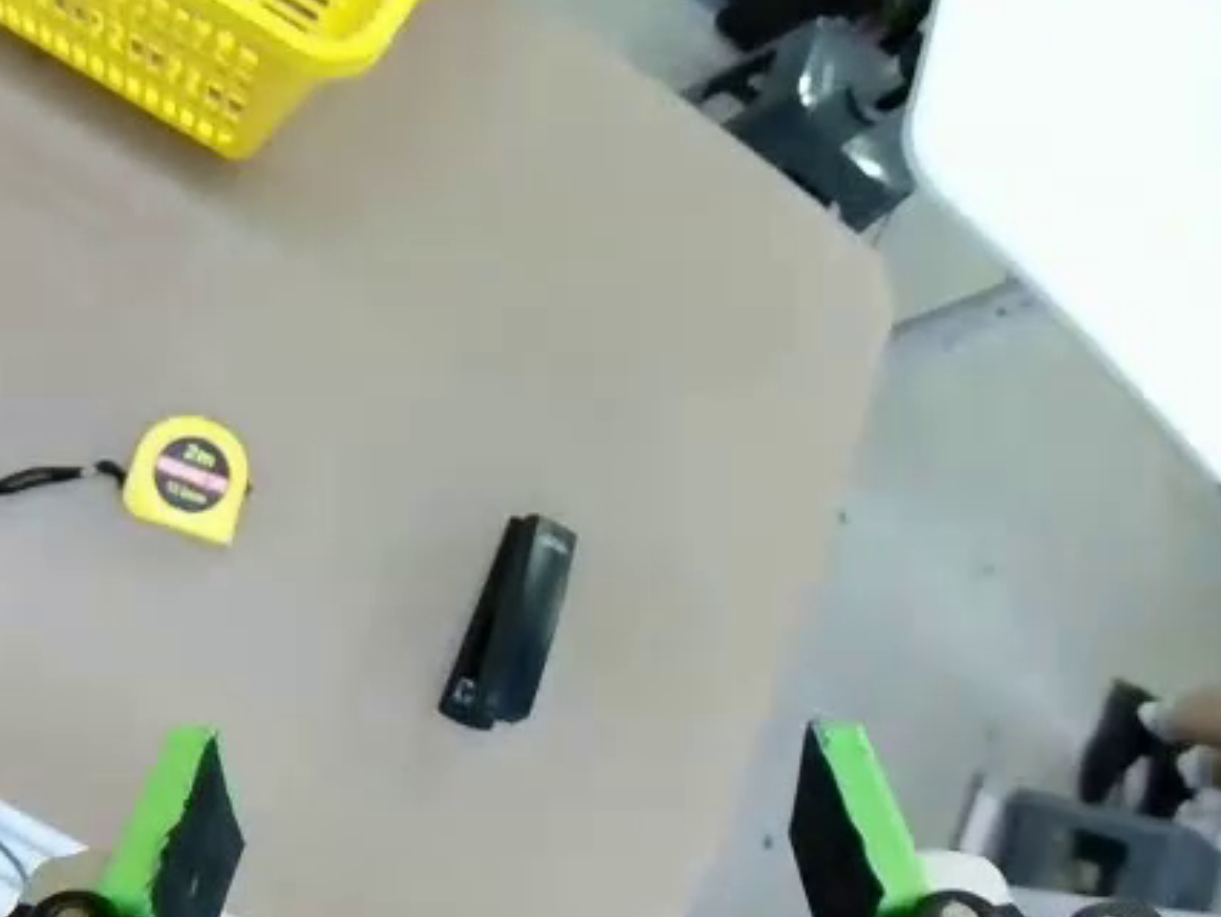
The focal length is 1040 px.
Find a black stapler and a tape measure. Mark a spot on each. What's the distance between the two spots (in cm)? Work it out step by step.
Black stapler: at (491, 686), depth ≈ 52.1 cm
Tape measure: at (187, 482), depth ≈ 50.5 cm
Offset across the image ≈ 18.4 cm
Depth offset = 52.1 - 50.5 = 1.6 cm
Distance = √(offset across the image² + depth offset²) = √(18.4² + 1.6²) = 18.5 cm
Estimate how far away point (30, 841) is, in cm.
57.6
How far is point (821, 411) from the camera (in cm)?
70.6
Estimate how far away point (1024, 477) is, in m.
2.116
